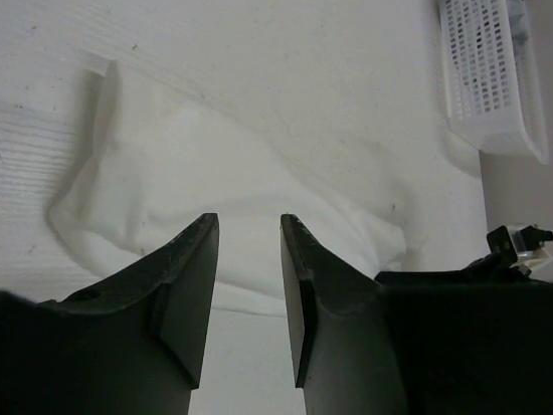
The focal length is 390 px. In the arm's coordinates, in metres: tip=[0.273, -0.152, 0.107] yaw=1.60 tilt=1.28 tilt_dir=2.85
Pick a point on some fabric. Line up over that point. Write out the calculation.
Fabric: pixel (172, 161)
Where the gripper would land: (123, 240)
Error right in the image ≈ 0.028 m
Error up in the image ≈ 0.051 m
Image right, in the arm's axes = (cos(yaw), sin(yaw)) = (cos(1.60), sin(1.60)) = (-0.029, 1.000)
Image up, in the arm's axes = (-sin(yaw), cos(yaw)) = (-1.000, -0.029)
Move = error right × image right + error up × image up = 0.028 × (-0.029, 1.000) + 0.051 × (-1.000, -0.029) = (-0.052, 0.027) m
Goal = tip + move = (0.273, -0.152) + (-0.052, 0.027) = (0.221, -0.125) m
Distance to move = √((-0.052)² + 0.027²) = 0.059 m
Lined up already (within 0.02 m)? 0.059 ≥ 0.02, so no
